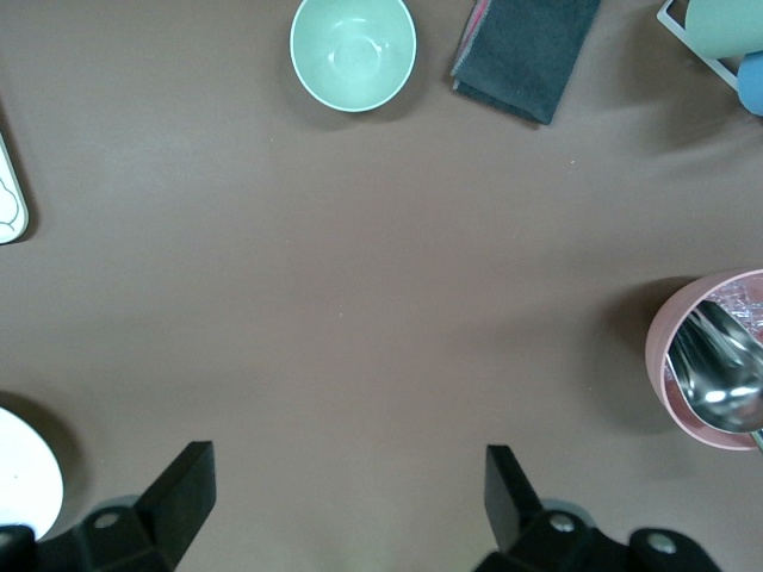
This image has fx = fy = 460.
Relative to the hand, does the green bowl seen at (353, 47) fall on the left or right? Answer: left
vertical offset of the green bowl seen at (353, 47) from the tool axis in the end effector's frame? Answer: up: 27.2 centimeters
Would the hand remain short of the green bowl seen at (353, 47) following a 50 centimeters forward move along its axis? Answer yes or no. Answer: no
